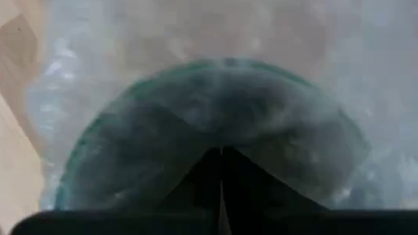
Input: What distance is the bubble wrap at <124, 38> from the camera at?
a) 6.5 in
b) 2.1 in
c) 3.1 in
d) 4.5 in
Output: a)
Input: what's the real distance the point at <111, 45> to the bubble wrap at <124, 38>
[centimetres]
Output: 1.0 cm
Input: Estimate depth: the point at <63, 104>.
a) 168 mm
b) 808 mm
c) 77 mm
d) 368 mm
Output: a)
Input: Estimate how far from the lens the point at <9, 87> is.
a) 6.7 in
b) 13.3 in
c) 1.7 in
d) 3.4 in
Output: a)
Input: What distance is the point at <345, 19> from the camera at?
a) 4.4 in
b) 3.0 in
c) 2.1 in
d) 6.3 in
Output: d)
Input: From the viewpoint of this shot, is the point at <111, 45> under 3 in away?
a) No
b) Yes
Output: a)
